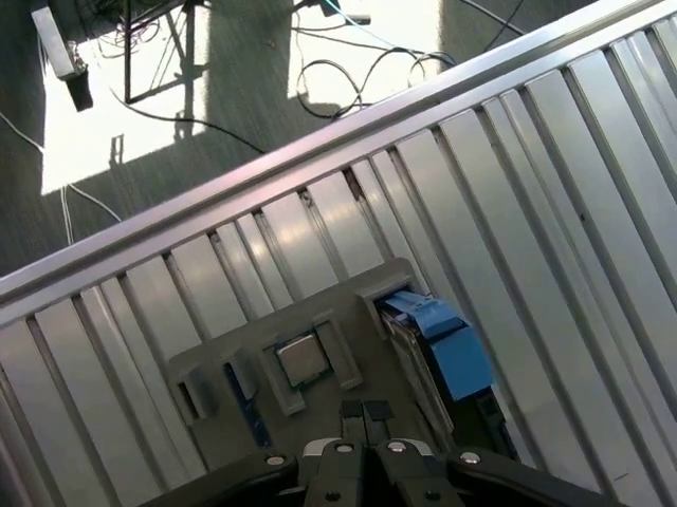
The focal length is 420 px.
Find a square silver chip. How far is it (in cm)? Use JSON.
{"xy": [304, 362], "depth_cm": 31.7}
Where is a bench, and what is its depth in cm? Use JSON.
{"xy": [550, 190], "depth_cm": 34.3}
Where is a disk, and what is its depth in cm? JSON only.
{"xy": [428, 350], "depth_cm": 17.8}
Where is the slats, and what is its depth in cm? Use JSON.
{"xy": [497, 180], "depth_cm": 34.2}
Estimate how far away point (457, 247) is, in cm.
34.0
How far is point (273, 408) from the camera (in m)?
0.323
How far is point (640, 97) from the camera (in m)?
0.346
